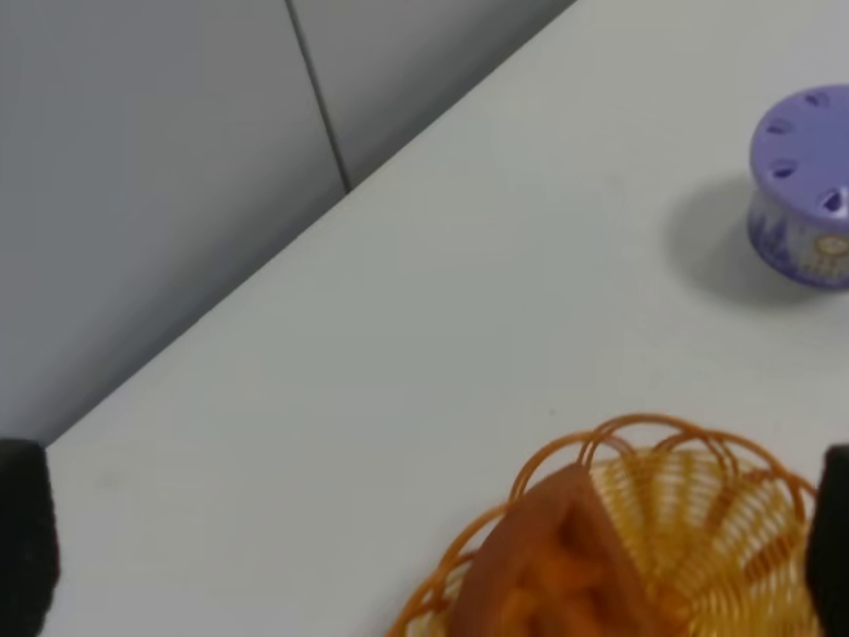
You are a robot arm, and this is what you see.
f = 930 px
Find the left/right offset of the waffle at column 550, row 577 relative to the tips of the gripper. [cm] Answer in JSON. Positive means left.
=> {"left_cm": -4.4}
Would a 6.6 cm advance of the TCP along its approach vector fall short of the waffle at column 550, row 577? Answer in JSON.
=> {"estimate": true}
